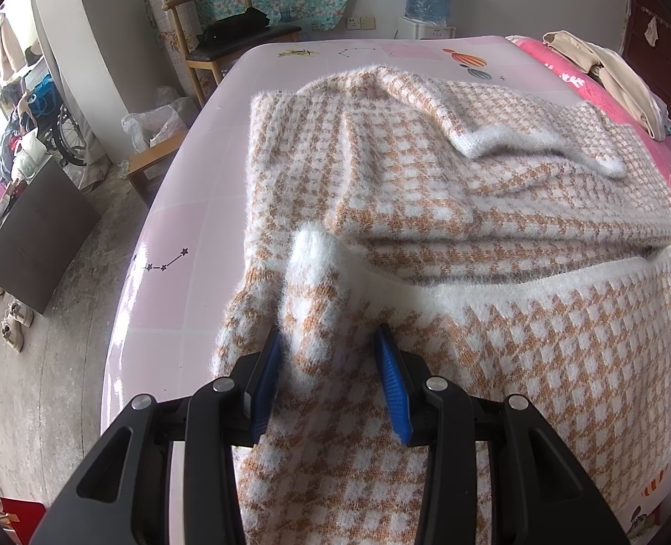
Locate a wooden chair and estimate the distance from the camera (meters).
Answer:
(225,50), 0.683 meters

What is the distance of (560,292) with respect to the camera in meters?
0.104

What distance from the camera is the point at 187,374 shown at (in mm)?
129

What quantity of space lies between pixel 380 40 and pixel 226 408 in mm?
588

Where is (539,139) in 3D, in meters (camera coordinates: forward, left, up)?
(0.141, -0.144, 0.092)

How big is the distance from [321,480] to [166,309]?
12.9 centimetres

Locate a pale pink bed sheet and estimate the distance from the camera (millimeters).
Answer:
(177, 229), 178 millimeters

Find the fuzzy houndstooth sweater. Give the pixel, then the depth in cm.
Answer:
(488, 210), 11.9 cm

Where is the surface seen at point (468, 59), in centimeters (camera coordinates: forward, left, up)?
(33.7, -23.3, 36.3)

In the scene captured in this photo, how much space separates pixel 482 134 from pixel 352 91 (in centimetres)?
12.9

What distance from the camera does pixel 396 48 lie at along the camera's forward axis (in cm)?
36.1

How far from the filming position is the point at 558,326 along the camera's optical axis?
99 millimetres

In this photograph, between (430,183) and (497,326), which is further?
(430,183)

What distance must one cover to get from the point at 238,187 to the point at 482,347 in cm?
18.5

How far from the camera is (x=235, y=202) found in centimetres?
18.4

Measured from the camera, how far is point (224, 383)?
7.7 centimetres

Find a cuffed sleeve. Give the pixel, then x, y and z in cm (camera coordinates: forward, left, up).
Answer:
(534, 146), at (14.1, -13.6, 8.4)

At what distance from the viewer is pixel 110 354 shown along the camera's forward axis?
138 mm

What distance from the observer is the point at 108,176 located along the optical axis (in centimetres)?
106.0

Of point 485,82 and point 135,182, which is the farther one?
point 135,182

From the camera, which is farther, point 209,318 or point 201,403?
point 209,318
